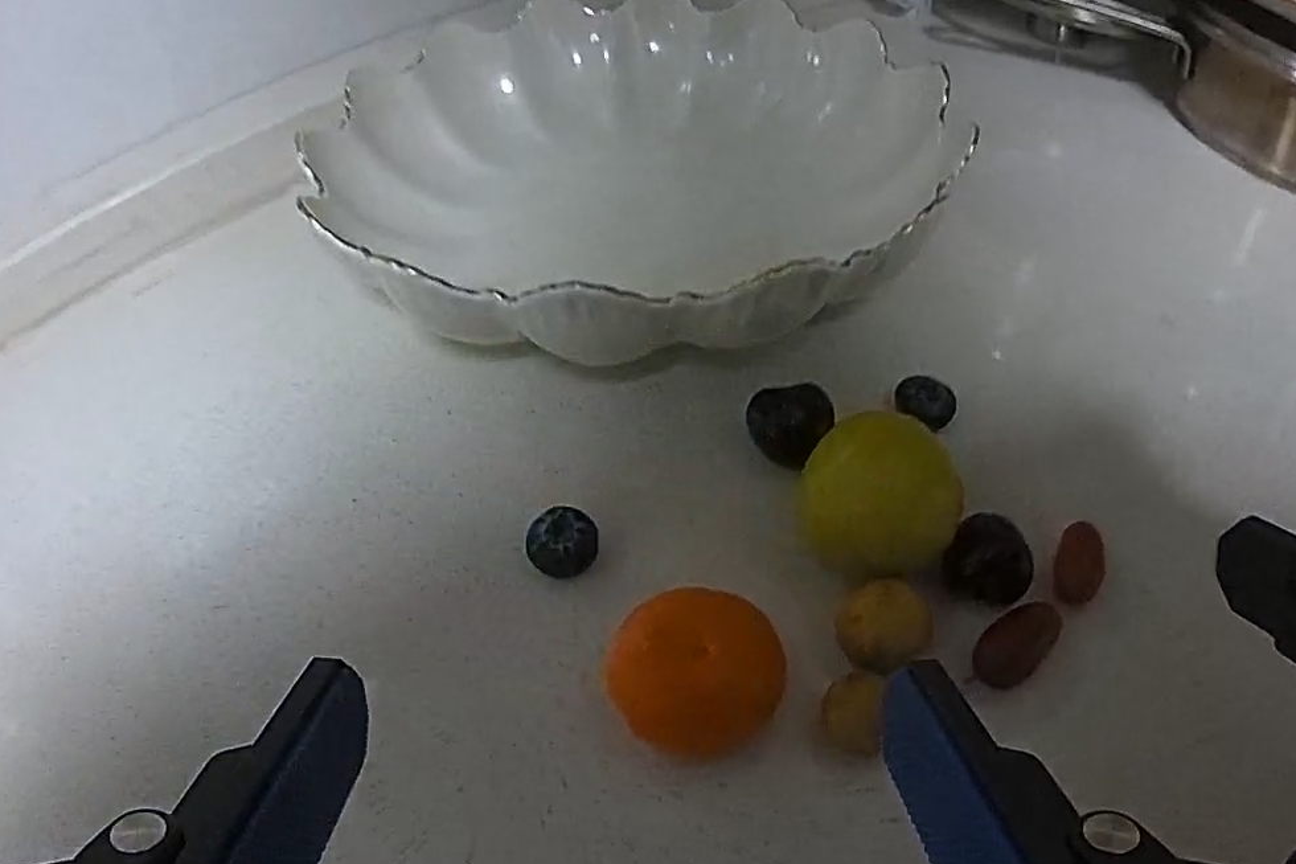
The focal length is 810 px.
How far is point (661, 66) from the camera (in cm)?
41.0
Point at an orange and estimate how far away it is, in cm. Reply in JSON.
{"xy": [694, 668], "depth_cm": 19.3}
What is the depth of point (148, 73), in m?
0.35
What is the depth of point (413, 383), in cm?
31.3
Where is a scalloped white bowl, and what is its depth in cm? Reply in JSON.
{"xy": [599, 185], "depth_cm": 38.1}
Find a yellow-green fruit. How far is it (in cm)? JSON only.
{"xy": [878, 483], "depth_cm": 21.3}
